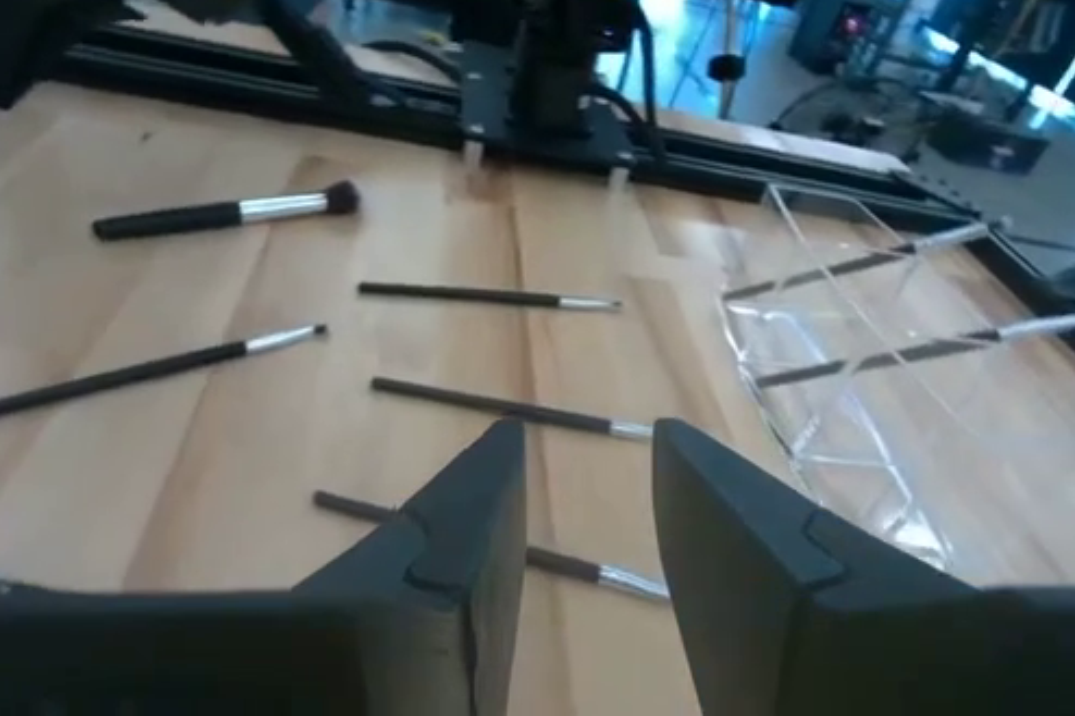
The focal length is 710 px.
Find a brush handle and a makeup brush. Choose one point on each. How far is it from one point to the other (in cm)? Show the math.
Brush handle: pixel (203, 216), depth ≈ 35.3 cm
Makeup brush: pixel (334, 201), depth ≈ 39.2 cm
Difference across the image ≈ 5.7 cm
Depth difference = 39.2 - 35.3 = 3.9 cm
Total distance = sqrt(difference across the image^2 + depth difference^2) = sqrt(5.7^2 + 3.9^2) = 6.9 cm
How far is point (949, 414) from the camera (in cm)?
37.7
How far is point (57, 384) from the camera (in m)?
0.257
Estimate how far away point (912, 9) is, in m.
3.915
